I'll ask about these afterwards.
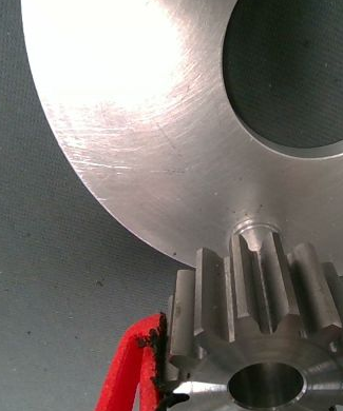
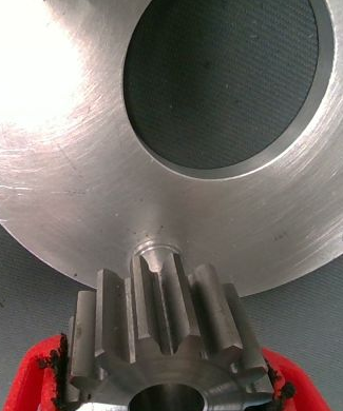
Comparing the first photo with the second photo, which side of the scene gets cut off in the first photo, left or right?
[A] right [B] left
[A] right
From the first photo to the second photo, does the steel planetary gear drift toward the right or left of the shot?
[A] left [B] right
[A] left
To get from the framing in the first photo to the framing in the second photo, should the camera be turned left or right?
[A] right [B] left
[A] right
